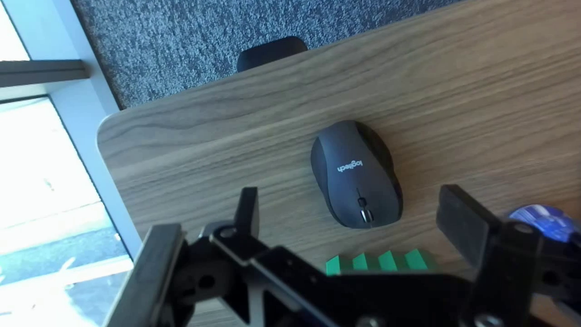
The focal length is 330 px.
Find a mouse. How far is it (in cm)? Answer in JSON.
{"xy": [356, 177], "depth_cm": 27.2}
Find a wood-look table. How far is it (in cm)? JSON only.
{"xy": [204, 150], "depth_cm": 31.8}
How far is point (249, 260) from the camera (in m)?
0.093
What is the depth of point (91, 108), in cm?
107.1
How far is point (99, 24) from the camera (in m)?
1.000
